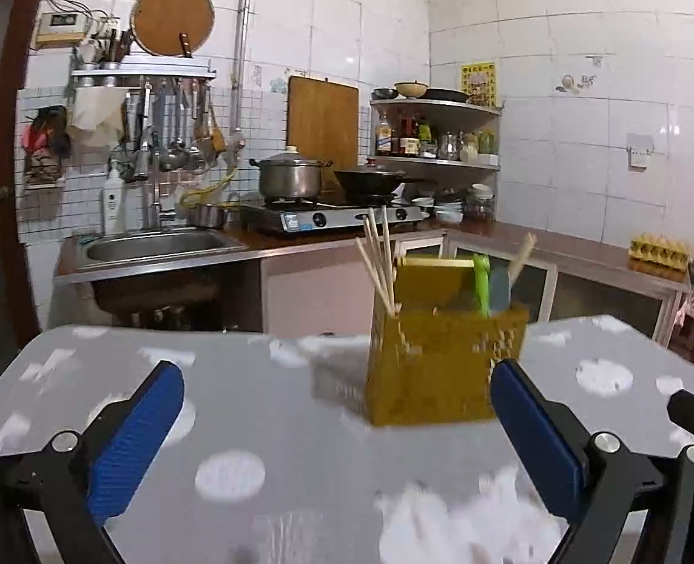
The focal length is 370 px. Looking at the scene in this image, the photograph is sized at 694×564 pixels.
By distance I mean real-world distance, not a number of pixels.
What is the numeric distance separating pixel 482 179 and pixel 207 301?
5.596 feet

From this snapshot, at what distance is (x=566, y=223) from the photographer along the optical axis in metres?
1.726

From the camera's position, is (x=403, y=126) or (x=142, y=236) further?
(x=403, y=126)

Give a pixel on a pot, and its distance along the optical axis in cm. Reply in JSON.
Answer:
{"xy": [289, 177], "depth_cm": 131.9}

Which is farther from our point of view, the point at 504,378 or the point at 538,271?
the point at 538,271

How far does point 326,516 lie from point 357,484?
0.151 feet

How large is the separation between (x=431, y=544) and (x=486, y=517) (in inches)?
2.19

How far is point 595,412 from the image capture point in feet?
1.223

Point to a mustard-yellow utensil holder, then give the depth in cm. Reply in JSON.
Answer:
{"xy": [441, 367], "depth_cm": 35.7}

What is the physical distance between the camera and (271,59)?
4.920 feet

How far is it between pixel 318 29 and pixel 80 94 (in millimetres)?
1222

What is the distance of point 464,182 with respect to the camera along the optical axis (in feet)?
7.032

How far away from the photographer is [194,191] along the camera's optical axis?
1402 mm

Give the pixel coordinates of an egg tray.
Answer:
(660, 251)

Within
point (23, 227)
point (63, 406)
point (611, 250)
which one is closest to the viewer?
point (63, 406)

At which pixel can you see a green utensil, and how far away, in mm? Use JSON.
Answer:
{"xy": [482, 281], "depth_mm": 401}

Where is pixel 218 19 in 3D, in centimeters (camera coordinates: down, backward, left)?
(-114.3, -127.8, 56.0)

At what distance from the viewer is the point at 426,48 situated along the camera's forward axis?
6.955 feet

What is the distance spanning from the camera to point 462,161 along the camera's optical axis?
191.0 cm

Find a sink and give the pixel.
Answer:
(153,245)

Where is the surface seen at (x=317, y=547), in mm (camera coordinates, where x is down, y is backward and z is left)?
(196, -225, 20)

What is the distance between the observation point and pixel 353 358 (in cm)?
50.2
